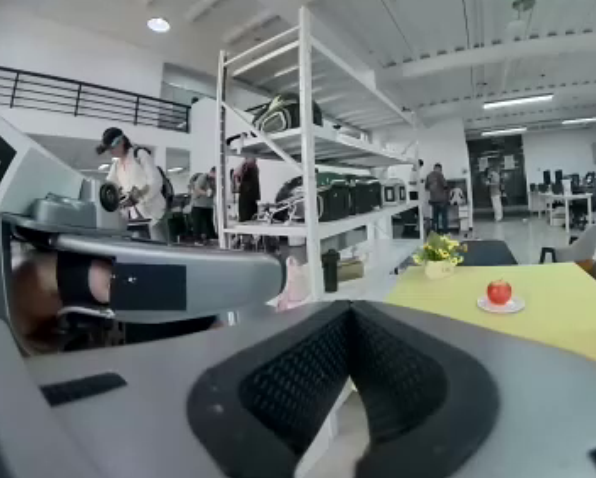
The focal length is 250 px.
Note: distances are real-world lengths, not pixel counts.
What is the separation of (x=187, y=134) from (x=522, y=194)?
9.47 meters

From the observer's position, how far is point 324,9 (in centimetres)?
182.3

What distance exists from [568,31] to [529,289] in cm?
344.9

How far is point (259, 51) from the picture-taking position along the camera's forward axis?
3.583ft

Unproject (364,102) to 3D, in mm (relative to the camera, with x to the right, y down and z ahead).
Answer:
(502, -1056, 1750)

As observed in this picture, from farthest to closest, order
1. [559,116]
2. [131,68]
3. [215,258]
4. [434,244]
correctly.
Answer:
[131,68] > [559,116] > [434,244] > [215,258]

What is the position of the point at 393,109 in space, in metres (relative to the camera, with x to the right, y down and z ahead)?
(0.789, -1.078, 1.854)

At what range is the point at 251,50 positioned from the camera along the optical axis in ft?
3.59

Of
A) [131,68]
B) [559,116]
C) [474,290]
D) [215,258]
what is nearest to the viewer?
[215,258]

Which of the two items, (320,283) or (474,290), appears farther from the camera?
(320,283)

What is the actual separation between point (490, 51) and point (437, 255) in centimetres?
307.7

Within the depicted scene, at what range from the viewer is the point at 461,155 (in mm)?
5069

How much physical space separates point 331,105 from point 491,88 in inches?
156.11

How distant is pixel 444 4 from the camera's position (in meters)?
1.51

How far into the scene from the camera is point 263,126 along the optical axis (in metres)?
1.24

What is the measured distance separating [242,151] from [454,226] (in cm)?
575.2

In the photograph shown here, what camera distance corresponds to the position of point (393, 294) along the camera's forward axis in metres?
0.98

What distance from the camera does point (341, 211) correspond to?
132.9cm

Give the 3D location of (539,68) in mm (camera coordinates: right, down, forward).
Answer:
(3714, -2492, 2277)

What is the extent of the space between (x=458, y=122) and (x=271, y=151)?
5.64 meters

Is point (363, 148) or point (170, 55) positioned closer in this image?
point (363, 148)

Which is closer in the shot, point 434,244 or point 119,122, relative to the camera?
point 434,244

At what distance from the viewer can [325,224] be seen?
1154 millimetres
